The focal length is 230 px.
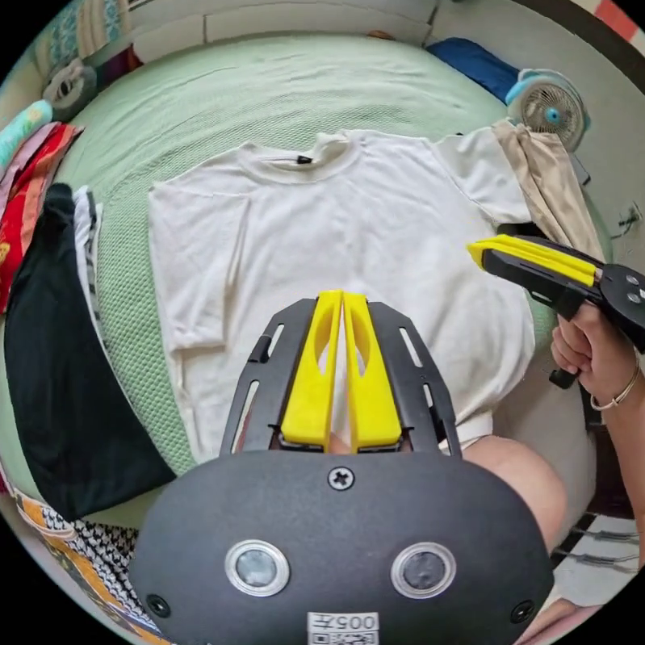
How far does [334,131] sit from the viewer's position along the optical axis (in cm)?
31.4

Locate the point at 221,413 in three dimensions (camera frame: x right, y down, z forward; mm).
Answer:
(-113, 101, 229)

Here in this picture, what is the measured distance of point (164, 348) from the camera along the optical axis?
227 millimetres

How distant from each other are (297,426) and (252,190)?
0.309m

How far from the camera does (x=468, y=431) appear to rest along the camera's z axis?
0.791ft

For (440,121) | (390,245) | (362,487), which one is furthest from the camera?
(440,121)

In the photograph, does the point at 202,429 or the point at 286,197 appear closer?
the point at 202,429

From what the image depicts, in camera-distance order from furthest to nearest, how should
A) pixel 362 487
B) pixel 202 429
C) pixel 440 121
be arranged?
pixel 440 121, pixel 202 429, pixel 362 487

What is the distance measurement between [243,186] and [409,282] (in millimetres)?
263

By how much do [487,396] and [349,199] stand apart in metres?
0.330

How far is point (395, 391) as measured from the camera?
0.074 metres

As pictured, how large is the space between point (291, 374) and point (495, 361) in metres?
0.298

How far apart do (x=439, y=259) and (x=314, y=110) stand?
1.233 ft

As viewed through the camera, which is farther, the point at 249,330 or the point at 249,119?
the point at 249,119

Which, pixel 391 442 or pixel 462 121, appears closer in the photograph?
pixel 391 442

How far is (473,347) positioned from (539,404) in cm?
112.8

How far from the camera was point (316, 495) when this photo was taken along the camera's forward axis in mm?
46

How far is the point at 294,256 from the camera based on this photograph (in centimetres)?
26.2

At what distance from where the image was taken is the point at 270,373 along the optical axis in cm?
8.1

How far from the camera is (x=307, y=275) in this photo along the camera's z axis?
0.260 meters

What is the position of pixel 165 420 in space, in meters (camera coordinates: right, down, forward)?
(-0.187, 0.117, 0.220)

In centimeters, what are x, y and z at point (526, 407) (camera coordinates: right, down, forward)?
(97.4, 44.0, 77.4)

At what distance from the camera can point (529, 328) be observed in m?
0.258
